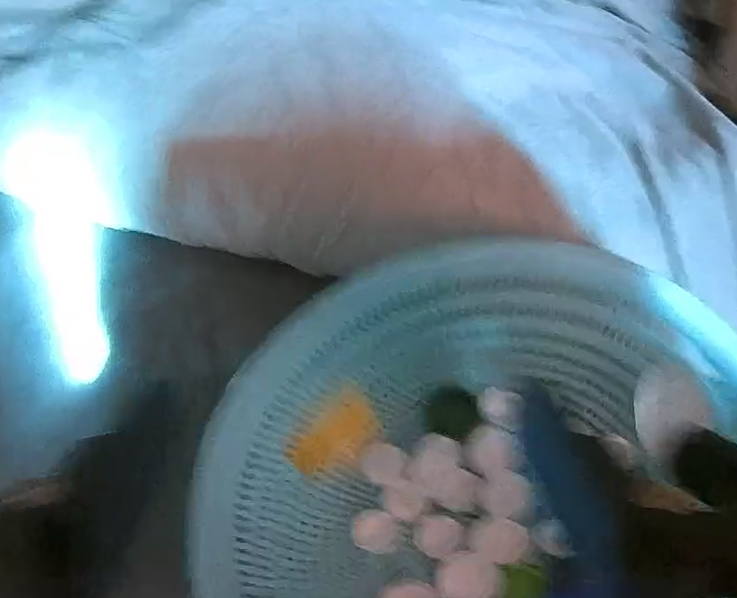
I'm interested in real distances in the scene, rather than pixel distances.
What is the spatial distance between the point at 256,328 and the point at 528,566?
30.2 centimetres

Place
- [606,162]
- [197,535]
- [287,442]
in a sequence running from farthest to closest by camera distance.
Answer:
[606,162], [287,442], [197,535]

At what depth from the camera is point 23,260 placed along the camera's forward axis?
1.829ft

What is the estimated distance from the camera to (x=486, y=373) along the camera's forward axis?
0.408m

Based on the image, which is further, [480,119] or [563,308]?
[480,119]

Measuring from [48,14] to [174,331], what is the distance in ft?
1.744

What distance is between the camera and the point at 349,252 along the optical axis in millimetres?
466

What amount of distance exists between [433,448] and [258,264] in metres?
0.249

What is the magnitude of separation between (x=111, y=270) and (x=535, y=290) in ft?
1.385

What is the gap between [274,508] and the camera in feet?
1.077

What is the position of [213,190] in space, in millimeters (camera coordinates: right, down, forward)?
(-147, -102, 500)

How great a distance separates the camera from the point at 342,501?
374 mm

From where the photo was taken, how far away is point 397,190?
0.455 m

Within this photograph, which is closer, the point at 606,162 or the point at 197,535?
the point at 197,535

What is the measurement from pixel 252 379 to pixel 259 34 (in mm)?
513

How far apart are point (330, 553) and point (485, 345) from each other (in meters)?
0.187

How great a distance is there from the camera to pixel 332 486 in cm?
37.4

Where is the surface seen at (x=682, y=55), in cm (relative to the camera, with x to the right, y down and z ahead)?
(37.6, -27.3, 52.4)

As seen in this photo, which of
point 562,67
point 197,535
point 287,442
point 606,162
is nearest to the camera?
point 197,535

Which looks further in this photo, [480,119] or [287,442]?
[480,119]

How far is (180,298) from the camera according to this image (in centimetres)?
50.9

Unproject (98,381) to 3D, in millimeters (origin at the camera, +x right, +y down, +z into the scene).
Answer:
(-247, 82, 462)

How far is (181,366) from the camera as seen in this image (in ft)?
1.532
